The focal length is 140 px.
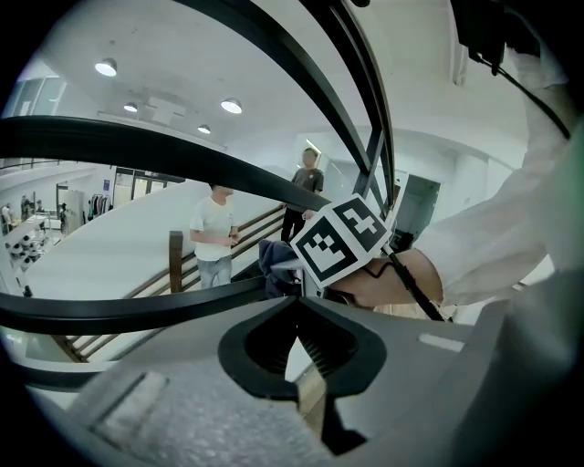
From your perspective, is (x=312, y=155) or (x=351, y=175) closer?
(x=312, y=155)

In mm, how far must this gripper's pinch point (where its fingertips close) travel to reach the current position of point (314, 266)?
44

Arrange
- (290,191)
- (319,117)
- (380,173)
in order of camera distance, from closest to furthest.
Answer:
(290,191)
(319,117)
(380,173)

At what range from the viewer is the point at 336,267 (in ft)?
0.445

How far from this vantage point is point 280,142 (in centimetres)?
332.0

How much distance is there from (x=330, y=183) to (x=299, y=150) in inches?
66.55

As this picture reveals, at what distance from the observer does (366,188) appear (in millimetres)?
429

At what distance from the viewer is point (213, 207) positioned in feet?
3.921

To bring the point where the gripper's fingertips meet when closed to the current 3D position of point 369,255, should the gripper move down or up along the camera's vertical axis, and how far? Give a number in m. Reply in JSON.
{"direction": "up", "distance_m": 0.029}

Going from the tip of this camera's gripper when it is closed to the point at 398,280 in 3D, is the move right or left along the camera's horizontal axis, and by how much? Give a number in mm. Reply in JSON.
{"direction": "right", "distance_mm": 111}

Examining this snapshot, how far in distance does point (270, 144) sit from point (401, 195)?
3.854 metres

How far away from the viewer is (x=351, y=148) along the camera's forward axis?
30.9 centimetres

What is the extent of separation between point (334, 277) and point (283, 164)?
3641 millimetres

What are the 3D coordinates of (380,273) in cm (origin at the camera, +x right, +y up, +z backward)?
(10.0, -5.1, -14.7)

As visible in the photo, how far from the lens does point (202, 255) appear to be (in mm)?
1306

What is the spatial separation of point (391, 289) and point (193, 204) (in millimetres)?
1719

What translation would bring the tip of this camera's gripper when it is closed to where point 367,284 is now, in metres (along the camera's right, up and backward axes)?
(0.079, -0.012, -0.043)

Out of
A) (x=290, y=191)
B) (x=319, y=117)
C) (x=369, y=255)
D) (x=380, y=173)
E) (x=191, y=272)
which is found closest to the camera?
(x=369, y=255)

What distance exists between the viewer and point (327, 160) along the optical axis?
4.252 m

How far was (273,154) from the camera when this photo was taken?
138.35 inches

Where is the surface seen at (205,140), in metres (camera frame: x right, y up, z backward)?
(-4.274, 4.302, -5.139)

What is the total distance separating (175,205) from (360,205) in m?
1.668

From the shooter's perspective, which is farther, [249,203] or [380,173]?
[380,173]

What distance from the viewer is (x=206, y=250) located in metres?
1.289

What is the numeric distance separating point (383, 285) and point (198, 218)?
142.2 centimetres

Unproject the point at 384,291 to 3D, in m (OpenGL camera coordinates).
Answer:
(0.107, -0.074, -0.144)
